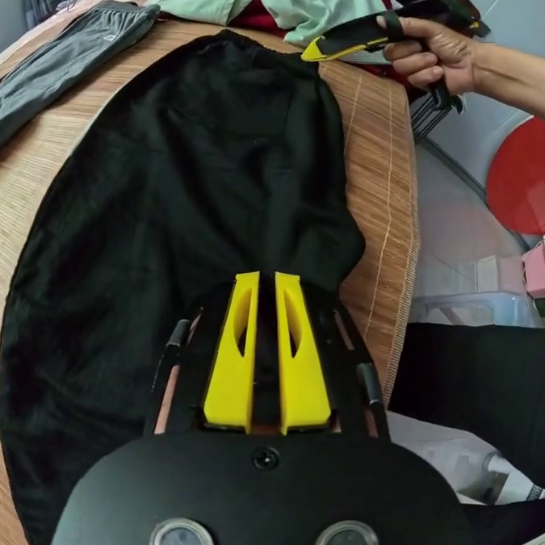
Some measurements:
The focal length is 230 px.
Work out how much farther pixel (289, 107) lies from the camera than pixel (279, 267) does.
=> 5.0 centimetres.
Checking: how far is pixel (296, 153) from my camera right now?
=> 21.5 centimetres.
Let me know the depth of pixel (94, 198).
=> 16.4 centimetres.
Length of the straight line joining pixel (296, 153) and pixel (289, 107)?
=> 8.0 centimetres.
